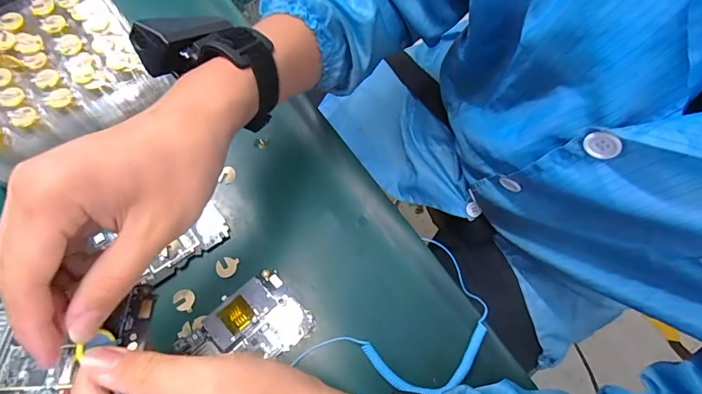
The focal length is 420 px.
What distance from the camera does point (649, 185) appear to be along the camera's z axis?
23.4 centimetres

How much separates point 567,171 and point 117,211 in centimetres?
26.9

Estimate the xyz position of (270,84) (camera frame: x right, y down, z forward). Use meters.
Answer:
(-0.054, -0.076, 0.281)

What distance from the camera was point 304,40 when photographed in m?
0.298

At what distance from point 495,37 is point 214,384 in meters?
0.310

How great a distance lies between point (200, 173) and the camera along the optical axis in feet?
0.761

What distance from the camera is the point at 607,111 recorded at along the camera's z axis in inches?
9.20

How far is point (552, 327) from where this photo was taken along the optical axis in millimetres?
482

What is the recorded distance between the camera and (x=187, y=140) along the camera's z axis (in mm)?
225

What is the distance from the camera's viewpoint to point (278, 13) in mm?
307

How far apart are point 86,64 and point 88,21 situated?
5.0cm

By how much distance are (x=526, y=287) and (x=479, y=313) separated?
0.153 meters

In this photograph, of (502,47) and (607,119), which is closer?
(607,119)

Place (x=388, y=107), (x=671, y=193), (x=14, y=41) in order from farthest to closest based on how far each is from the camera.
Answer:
(x=388, y=107), (x=14, y=41), (x=671, y=193)

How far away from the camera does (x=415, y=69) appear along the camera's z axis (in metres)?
0.580

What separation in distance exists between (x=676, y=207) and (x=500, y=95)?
162mm

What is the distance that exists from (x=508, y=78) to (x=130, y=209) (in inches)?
10.84

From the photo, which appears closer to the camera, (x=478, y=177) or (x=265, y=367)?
(x=265, y=367)

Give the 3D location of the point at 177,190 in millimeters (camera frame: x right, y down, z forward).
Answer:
(-92, -3, 223)

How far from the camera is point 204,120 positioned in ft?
0.770

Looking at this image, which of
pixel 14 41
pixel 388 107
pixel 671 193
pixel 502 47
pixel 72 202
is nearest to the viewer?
pixel 72 202

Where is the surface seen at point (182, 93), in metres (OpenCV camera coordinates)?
(-0.099, -0.062, 0.248)
